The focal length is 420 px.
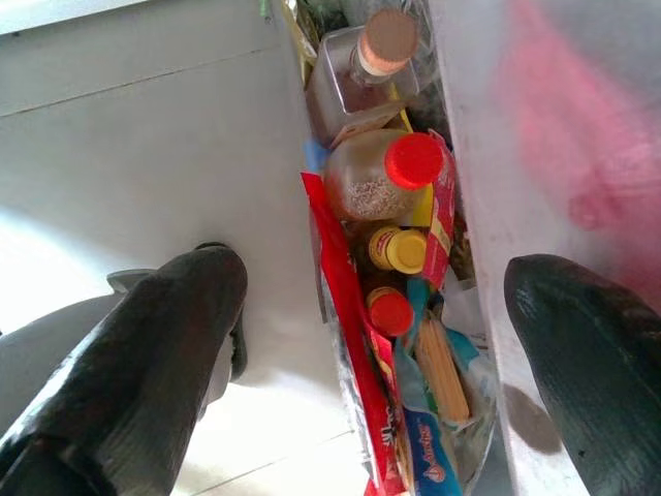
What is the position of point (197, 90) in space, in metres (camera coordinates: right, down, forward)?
(-0.201, -0.230, 0.630)

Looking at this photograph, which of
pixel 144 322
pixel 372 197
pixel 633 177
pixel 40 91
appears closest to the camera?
pixel 144 322

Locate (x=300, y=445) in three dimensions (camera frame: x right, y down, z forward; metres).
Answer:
(-0.052, 0.346, 0.708)

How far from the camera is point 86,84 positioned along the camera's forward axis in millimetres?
606

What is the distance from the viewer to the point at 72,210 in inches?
24.21

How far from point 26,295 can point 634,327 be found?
745mm

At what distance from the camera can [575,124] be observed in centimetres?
9.8

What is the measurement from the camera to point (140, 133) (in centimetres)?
62.2

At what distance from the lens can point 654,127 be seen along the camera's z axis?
0.08m

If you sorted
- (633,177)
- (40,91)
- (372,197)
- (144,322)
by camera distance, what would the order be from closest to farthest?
(144,322), (633,177), (372,197), (40,91)

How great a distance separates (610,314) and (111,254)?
0.68 metres

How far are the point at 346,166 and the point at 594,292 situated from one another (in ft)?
0.72

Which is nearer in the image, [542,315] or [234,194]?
[542,315]

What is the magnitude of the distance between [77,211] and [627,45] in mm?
686

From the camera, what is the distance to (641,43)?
0.08 metres

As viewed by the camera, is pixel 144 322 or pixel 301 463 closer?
pixel 144 322

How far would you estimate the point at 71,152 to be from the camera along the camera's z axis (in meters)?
0.61

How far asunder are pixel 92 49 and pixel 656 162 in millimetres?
714

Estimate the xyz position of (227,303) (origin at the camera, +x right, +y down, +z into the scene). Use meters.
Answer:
(-0.022, 0.013, 0.088)

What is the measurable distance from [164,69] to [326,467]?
2.286ft

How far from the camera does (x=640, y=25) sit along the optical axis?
83mm

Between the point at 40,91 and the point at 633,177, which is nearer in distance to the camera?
the point at 633,177

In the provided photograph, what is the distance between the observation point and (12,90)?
1.939 feet
